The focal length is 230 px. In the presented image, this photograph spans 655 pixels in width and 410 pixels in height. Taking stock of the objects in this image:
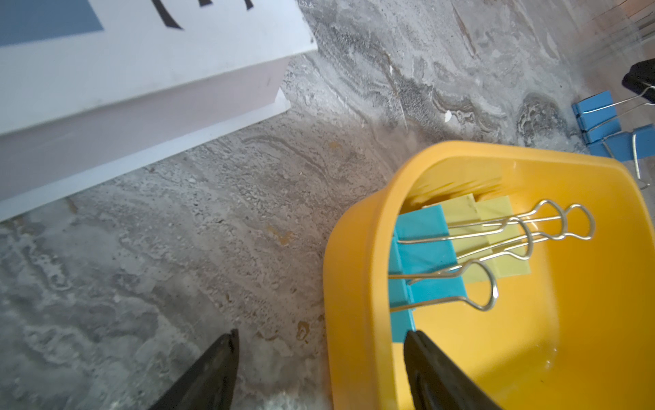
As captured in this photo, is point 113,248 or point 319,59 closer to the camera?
point 113,248

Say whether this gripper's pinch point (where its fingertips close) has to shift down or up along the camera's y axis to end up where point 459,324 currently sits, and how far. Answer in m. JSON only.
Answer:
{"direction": "down", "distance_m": 0.023}

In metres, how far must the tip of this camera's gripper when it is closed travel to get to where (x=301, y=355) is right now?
0.028

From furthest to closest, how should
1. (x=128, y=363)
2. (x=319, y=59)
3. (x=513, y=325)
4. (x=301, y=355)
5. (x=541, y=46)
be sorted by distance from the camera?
(x=541, y=46) > (x=513, y=325) > (x=319, y=59) > (x=301, y=355) > (x=128, y=363)

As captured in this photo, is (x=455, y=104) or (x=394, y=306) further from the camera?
(x=455, y=104)

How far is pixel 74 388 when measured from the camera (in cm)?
8.1

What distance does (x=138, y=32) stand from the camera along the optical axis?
0.067 meters

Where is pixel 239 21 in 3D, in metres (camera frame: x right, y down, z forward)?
(-0.029, -0.060, 0.080)

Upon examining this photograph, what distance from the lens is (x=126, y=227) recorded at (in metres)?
0.093

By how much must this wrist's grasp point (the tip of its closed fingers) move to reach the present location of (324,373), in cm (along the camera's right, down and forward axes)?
(0.1, 2.9, 2.1)

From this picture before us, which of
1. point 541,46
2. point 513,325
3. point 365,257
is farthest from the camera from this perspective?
point 541,46

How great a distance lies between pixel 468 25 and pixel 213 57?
24.6cm

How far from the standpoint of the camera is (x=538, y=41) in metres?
0.265

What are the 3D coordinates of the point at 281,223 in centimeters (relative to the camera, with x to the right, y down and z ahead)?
(-2.2, 0.8, 11.8)

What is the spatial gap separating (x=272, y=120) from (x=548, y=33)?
1.228ft

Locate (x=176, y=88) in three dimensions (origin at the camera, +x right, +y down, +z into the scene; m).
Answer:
(-0.045, -0.034, 0.070)

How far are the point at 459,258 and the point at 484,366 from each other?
0.089 meters

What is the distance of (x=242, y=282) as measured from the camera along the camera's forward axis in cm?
10.8

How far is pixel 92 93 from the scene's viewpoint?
2.39 inches

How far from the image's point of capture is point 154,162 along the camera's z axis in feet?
0.326

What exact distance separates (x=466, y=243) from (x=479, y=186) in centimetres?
3.3

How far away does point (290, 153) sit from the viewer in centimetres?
12.5

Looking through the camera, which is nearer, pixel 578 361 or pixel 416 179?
pixel 416 179

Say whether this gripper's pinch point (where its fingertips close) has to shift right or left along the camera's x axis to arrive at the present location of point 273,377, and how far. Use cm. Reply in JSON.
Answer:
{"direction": "left", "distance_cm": 2.3}

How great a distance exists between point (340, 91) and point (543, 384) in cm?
24.9

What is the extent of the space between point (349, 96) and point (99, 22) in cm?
11.6

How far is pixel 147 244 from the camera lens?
0.313 feet
